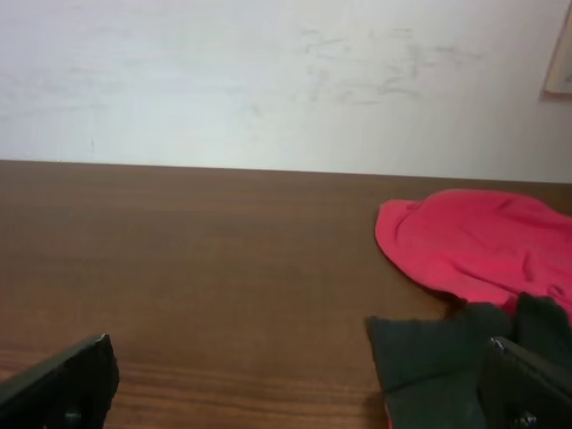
Pick the farther one: the spot at pixel (256, 197) or the spot at pixel (440, 231). Tell me briefly.
That's the spot at pixel (256, 197).
How far does the spot at pixel (330, 347) lie from the point of view of this shot? Tell me briefly.
316 millimetres or so.
Does the spot at pixel (200, 352) fall at a range of less than 500 millimetres from the camera? True or false?
true
Is the separation between the spot at pixel (268, 383) and the camera under 100 millimetres? True or false?
false
What's the distance to the spot at pixel (157, 269) from the camera position? Tell me briefly.
Estimated at 404 millimetres.
